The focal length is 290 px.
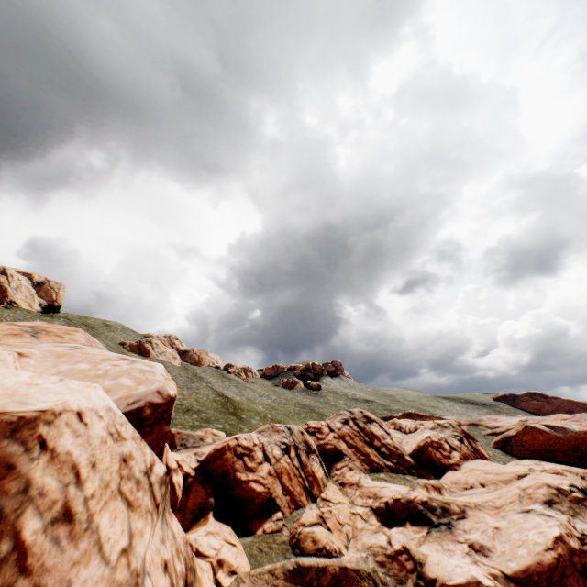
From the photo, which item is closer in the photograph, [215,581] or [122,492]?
[122,492]

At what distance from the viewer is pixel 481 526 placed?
24922mm

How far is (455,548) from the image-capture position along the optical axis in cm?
2323

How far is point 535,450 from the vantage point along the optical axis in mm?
50219

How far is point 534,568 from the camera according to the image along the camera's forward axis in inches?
743

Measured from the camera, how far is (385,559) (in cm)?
2231

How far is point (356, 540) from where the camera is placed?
2505cm

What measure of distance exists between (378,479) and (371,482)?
144 inches

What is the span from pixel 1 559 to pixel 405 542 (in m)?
27.8

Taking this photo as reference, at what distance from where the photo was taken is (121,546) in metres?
6.71

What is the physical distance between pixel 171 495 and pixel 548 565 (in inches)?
925

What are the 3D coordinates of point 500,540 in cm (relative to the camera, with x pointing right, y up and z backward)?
(1606, -1920, -2280)

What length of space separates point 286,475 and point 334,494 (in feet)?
20.5

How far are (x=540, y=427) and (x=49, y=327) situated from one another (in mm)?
69347

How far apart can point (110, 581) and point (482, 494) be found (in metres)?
37.5

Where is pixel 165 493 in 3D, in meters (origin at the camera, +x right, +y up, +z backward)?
(-4.17, -6.53, -9.56)

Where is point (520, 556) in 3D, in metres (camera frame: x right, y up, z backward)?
(15.51, -17.95, -20.05)

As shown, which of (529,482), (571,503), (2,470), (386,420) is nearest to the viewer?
(2,470)

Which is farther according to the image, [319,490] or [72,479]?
[319,490]

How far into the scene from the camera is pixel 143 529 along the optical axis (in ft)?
25.0

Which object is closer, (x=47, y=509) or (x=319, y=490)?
(x=47, y=509)

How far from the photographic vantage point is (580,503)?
23453mm

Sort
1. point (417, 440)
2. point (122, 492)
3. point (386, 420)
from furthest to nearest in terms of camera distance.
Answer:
1. point (386, 420)
2. point (417, 440)
3. point (122, 492)
